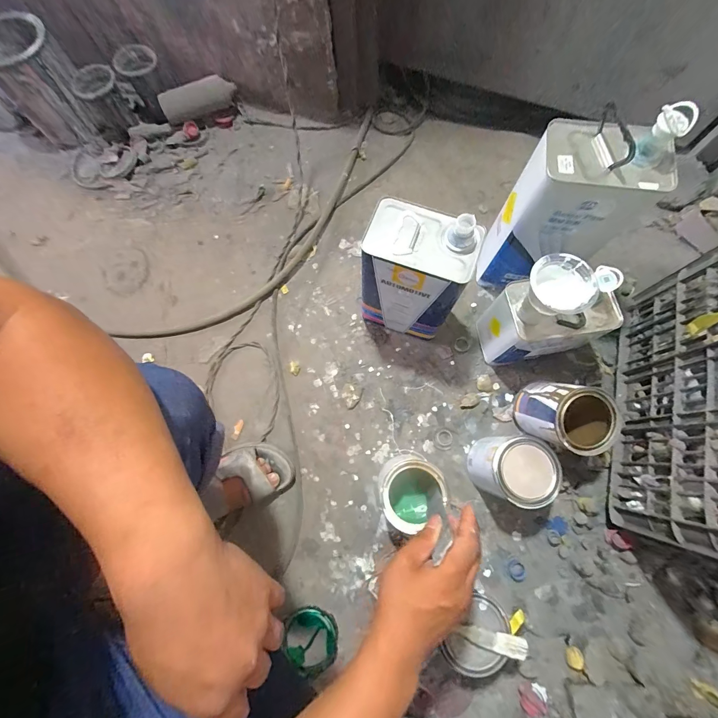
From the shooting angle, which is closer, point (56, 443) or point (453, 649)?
point (56, 443)

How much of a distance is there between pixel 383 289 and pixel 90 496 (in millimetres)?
462

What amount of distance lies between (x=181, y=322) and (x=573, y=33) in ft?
3.30

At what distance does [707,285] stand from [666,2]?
1.682ft

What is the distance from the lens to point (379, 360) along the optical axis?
27.67 inches

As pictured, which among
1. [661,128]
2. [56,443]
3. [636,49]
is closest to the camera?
[56,443]

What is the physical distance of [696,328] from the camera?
51.1 cm

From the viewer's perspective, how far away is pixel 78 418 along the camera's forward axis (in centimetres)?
20.3

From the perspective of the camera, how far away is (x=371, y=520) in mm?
621

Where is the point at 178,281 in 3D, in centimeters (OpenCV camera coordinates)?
(-39.5, -16.9, 73.4)

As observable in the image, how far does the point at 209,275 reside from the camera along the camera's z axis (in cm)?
74.2

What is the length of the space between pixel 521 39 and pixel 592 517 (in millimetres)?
1017

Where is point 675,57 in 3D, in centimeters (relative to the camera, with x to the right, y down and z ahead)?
(61.5, -58.5, 65.0)

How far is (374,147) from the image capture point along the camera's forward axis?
0.87 m

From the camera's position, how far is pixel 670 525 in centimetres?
48.4

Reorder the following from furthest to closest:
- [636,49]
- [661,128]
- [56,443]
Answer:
1. [636,49]
2. [661,128]
3. [56,443]

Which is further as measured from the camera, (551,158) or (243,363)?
(243,363)

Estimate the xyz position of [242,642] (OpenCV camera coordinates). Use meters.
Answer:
(-0.071, 0.174, 0.206)

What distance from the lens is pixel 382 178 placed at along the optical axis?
84.1 centimetres

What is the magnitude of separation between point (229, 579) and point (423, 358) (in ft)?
1.83

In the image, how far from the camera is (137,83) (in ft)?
2.60

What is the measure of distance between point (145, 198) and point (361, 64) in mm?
621

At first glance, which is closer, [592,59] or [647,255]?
[592,59]
